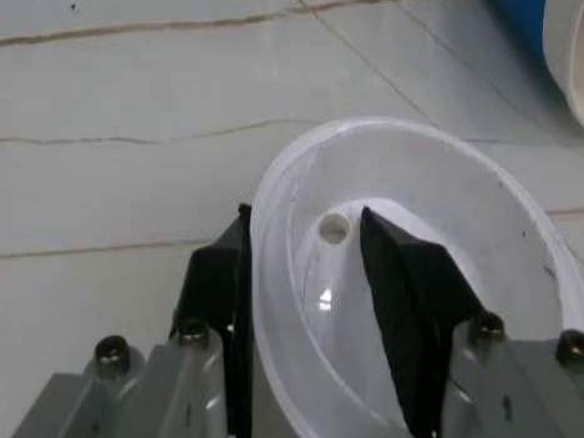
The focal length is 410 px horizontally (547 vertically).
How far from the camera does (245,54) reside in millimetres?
175

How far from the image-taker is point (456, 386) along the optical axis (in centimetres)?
9.5

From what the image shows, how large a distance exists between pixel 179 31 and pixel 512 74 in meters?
0.147

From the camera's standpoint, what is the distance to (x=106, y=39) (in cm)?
17.4

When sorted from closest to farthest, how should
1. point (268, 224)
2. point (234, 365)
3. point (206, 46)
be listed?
point (234, 365), point (268, 224), point (206, 46)

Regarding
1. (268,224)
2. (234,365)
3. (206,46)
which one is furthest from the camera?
(206,46)

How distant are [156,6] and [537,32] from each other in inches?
6.58

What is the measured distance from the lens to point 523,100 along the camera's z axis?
175mm

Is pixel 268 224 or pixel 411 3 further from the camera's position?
pixel 411 3

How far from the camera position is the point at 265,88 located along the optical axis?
16.6 centimetres

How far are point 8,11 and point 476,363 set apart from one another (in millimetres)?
216

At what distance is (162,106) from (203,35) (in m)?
0.037

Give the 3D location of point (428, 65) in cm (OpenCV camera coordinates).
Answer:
(6.0, -5.0, 18.1)

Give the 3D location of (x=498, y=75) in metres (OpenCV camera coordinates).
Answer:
(0.090, -0.047, 0.181)

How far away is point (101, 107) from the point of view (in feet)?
0.507

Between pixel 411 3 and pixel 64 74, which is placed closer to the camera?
pixel 64 74

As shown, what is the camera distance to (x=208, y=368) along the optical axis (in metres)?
0.087

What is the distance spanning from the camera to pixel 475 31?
196mm

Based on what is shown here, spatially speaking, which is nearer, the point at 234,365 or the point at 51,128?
the point at 234,365

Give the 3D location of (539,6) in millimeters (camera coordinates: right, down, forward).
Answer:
(99, -64, 168)

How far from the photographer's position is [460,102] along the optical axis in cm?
17.1

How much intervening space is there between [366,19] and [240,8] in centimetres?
5.9

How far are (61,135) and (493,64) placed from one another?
0.184 metres
